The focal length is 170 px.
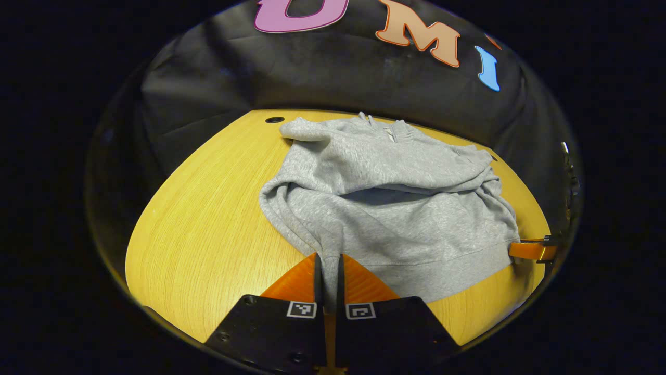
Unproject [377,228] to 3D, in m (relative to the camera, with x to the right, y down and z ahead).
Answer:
(0.044, 0.043, 0.155)

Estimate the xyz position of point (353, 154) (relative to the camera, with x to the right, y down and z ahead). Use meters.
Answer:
(0.023, -0.043, 0.177)

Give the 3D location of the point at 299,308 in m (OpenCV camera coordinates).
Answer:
(-0.016, 0.065, 0.060)

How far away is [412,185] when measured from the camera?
180mm

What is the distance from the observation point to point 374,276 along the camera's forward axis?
0.100 metres

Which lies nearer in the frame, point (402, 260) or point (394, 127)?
point (402, 260)

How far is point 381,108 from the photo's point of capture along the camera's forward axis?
485 mm

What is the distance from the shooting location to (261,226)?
0.548 ft

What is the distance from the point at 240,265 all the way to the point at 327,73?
0.563 metres

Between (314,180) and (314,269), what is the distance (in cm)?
12.6

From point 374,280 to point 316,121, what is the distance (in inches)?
17.51

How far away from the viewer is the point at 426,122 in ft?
1.635

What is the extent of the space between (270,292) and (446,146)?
457mm

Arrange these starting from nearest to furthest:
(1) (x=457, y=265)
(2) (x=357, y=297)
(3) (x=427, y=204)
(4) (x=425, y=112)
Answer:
(2) (x=357, y=297), (1) (x=457, y=265), (3) (x=427, y=204), (4) (x=425, y=112)

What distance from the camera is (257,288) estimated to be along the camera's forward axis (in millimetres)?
115

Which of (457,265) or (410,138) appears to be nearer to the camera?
(457,265)

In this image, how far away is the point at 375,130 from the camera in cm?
36.5

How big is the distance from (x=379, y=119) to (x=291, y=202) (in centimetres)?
47.1

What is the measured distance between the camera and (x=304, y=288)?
84 millimetres

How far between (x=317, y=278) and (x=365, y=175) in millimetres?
120

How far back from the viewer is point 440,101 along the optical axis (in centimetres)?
41.7

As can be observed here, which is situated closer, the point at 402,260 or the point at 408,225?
the point at 402,260

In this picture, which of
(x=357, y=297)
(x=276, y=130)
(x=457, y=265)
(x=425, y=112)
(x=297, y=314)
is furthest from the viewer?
(x=425, y=112)
